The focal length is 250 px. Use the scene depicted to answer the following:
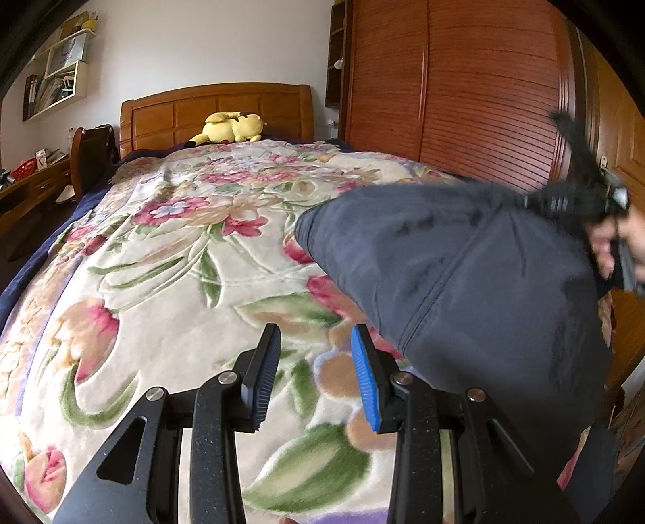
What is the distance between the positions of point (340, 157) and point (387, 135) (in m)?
0.43

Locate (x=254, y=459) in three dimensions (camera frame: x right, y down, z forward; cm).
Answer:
(-4.2, 13.3, 13.4)

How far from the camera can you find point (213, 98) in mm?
1307

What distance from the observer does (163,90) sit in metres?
1.14

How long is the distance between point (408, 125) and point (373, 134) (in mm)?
313

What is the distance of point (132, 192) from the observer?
0.72m

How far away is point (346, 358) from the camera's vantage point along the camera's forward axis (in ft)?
0.72

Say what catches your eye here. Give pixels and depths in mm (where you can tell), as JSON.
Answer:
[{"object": "wooden headboard", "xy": [213, 107], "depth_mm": 1336}, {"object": "chair", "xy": [86, 155]}, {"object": "yellow plush toy", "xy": [231, 127], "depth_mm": 1291}, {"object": "floral bedspread", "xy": [161, 262], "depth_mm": 336}, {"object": "dark navy garment", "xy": [463, 282]}, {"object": "wooden wardrobe", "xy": [463, 88], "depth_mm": 682}]

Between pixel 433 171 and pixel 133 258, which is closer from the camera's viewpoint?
pixel 133 258

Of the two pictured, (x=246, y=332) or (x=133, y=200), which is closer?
(x=246, y=332)

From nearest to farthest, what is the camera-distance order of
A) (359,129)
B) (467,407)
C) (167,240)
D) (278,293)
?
(467,407) → (278,293) → (167,240) → (359,129)

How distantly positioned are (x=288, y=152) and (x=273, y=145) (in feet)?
0.50

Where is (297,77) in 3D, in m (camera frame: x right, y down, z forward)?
(-0.128, -1.501, 1.504)

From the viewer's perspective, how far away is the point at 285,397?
0.18 metres

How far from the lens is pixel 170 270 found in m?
0.32

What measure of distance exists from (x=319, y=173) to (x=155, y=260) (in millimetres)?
689

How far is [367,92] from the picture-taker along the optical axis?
49.02 inches

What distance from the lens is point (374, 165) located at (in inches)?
34.01
